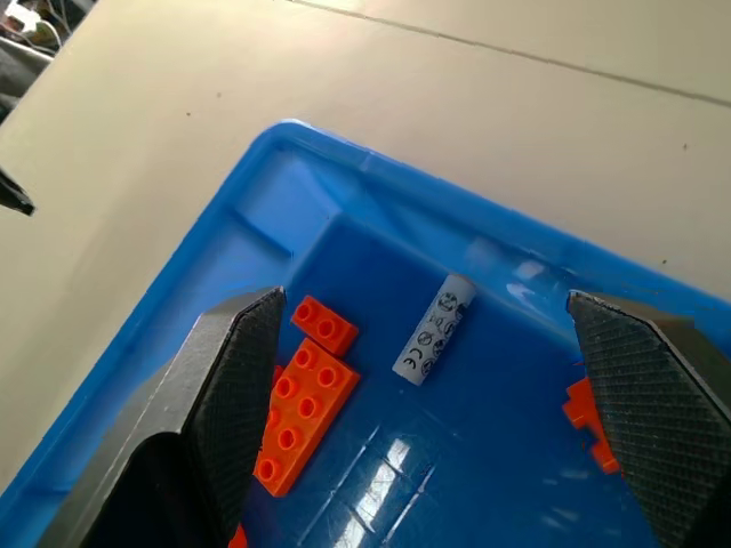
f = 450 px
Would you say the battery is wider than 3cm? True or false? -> False
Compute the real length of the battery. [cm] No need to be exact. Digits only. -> 5
